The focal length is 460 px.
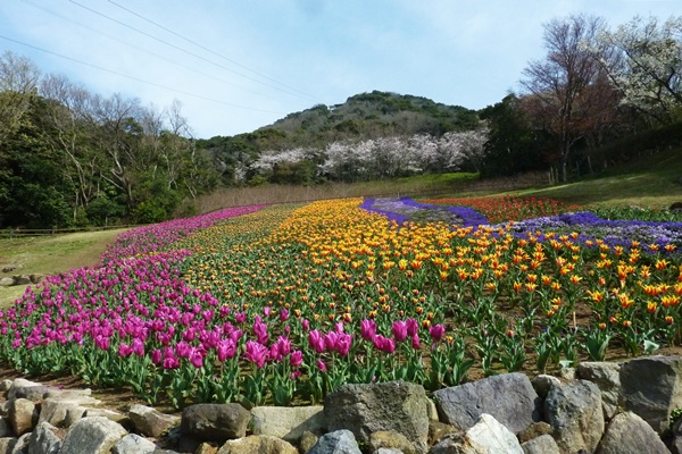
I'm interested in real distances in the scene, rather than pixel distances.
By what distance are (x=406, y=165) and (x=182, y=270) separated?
5276 cm

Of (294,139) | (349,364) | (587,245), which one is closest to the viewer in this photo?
(349,364)

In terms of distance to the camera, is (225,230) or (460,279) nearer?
(460,279)

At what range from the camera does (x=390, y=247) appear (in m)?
9.78

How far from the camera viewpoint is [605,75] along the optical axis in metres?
34.5

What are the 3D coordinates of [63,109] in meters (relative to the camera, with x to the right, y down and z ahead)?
(-22.84, -9.67, 37.72)

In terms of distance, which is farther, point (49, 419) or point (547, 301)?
point (547, 301)

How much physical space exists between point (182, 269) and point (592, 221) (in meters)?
9.37

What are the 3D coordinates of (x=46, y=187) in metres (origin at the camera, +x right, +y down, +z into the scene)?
(-22.82, -3.03, 35.50)

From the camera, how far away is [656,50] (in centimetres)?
3056

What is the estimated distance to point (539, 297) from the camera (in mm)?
5996

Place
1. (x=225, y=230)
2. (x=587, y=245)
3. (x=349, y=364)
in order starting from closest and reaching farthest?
(x=349, y=364) → (x=587, y=245) → (x=225, y=230)

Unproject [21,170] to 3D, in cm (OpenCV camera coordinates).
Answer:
(-2484, -437, 3562)

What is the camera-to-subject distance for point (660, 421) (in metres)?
3.13

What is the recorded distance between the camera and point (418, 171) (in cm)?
6141

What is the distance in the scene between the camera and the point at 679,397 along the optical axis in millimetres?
3168

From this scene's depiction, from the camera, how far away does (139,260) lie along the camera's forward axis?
12062 millimetres

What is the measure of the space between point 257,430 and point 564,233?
772cm

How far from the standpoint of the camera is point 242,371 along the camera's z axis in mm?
4875

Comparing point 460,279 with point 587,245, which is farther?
point 587,245

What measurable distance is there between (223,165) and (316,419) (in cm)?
5991

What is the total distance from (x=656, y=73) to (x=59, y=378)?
37.4 m

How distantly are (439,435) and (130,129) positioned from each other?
50323mm
